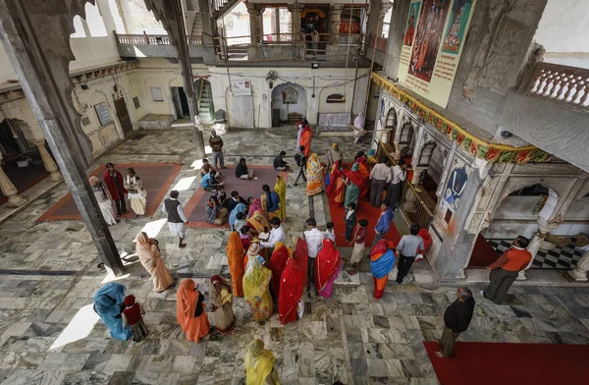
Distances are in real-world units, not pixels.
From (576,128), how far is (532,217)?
5.26m

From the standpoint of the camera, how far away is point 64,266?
662cm

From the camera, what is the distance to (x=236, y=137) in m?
14.4

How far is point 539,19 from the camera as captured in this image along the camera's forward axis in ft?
12.5

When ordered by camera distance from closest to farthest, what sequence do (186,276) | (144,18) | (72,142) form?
(72,142)
(186,276)
(144,18)

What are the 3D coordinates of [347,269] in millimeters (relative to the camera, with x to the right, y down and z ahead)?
(1180, 1732, 6488)

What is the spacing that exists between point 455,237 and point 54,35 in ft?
26.3

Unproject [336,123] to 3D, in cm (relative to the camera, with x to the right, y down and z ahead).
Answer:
(221, -366, 1527)

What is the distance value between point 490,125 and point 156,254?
6439 millimetres

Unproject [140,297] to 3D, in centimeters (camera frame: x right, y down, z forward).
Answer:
(-312, 212, 586)

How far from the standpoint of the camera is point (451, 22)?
19.1 ft

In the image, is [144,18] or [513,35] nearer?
[513,35]

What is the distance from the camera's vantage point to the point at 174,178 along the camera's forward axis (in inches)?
416

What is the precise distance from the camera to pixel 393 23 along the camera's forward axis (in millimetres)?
9008

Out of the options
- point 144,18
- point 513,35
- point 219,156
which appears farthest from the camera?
point 144,18

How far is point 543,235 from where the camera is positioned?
6.04 meters

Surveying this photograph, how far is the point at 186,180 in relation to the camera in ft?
34.3

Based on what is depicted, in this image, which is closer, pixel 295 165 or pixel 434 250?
pixel 434 250

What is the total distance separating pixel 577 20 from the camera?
11.2 feet

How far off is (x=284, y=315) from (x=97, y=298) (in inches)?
118

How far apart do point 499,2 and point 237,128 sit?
1276 centimetres

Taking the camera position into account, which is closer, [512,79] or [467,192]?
[512,79]

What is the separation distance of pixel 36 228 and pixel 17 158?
591 cm
